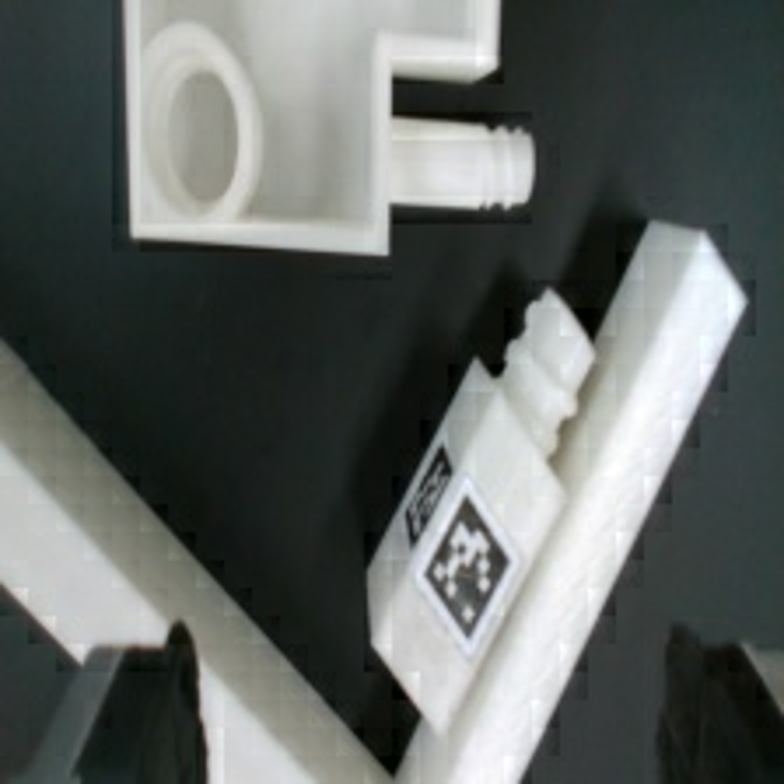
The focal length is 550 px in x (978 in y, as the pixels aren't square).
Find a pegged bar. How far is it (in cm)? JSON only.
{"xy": [526, 456], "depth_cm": 17.2}
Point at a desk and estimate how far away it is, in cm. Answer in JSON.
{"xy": [666, 141], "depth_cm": 19.7}
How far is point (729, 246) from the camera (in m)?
0.204
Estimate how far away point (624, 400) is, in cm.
17.6
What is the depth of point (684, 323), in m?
0.174
